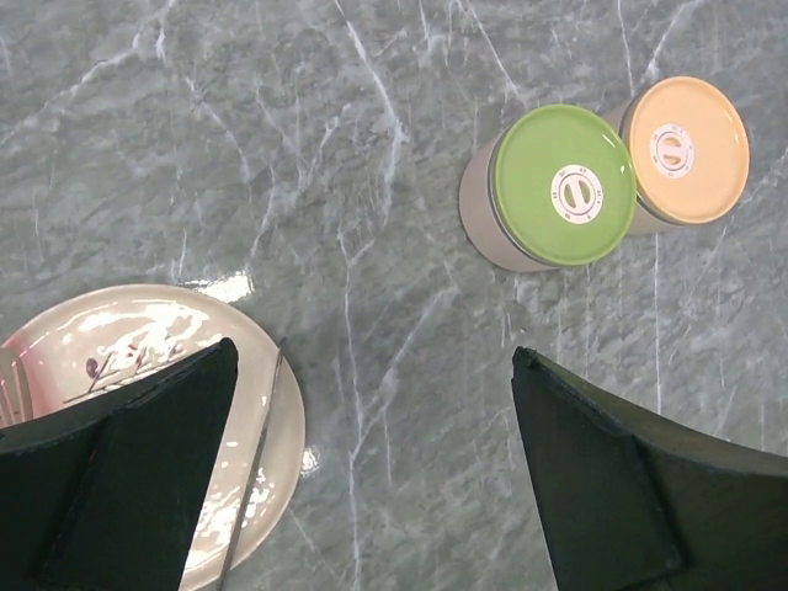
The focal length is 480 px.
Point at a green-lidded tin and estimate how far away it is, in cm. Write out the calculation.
Location: (548, 190)
Edges: (461, 197), (635, 177)
Size in the image = sqrt((635 - 461)^2 + (197 - 177)^2) = 175 px
True size ≈ 12.8 cm
Distance = focal length * true size / size in the image = 480 * 12.8 / 175 = 35.1 cm
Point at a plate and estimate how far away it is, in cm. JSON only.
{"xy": [107, 337], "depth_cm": 31.7}
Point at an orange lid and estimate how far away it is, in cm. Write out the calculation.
Location: (685, 136)
Edges: (670, 78), (707, 221)
Size in the image = sqrt((707 - 670)^2 + (221 - 78)^2) = 148 px
True size ≈ 11.4 cm
Distance = focal length * true size / size in the image = 480 * 11.4 / 148 = 37.0 cm
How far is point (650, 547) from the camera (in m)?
0.070
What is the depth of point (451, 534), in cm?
38.4
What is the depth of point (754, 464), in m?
0.065
